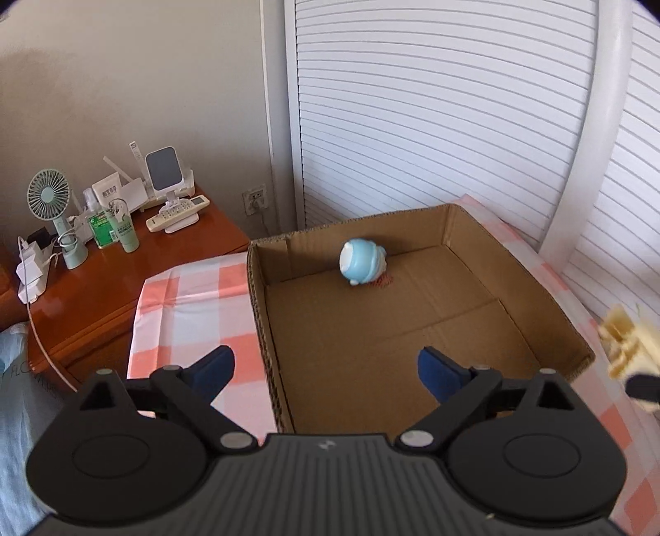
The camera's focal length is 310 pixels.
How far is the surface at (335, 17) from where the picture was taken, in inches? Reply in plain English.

The camera is separated from the surface at (335, 17) by 20.2 inches.

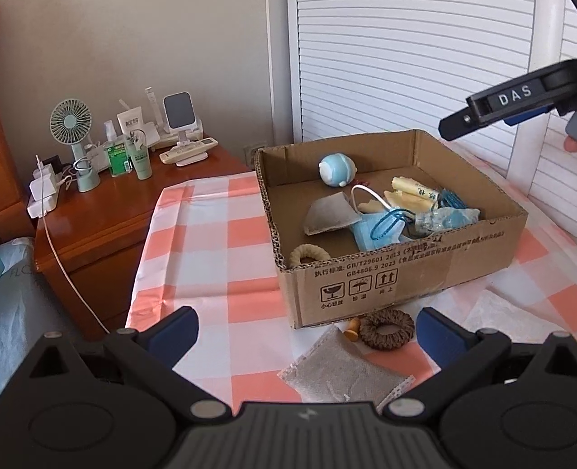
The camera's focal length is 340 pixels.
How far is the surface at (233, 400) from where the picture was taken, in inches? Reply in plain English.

The camera is separated from the surface at (233, 400) by 9.7 inches.

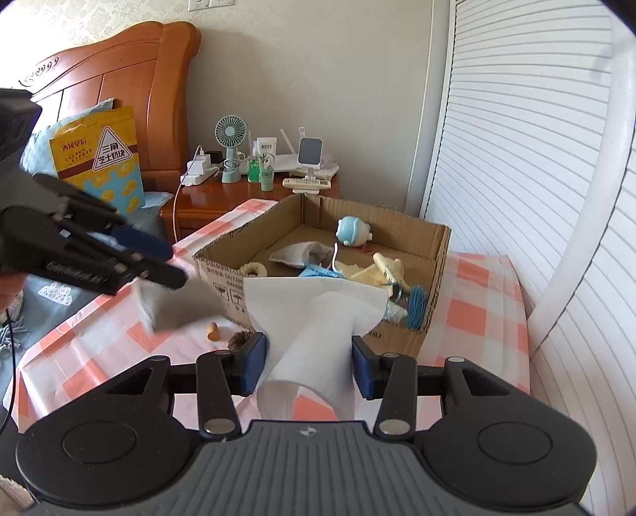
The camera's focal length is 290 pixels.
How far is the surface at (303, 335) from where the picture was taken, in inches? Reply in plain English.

The camera is separated from the surface at (303, 335) by 5.4 inches.

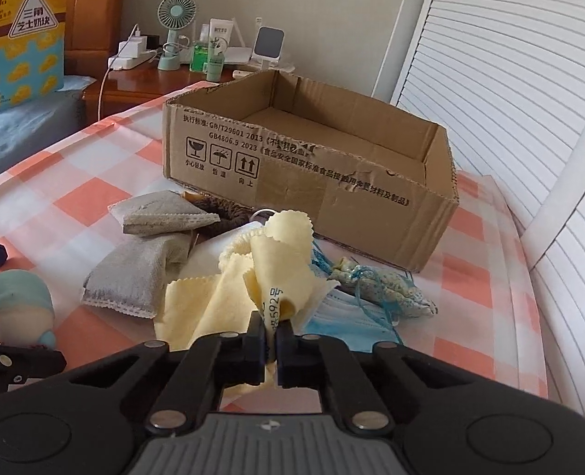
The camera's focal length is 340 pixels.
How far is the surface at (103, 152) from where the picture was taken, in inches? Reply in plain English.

The camera is separated from the surface at (103, 152) by 12.7 inches.

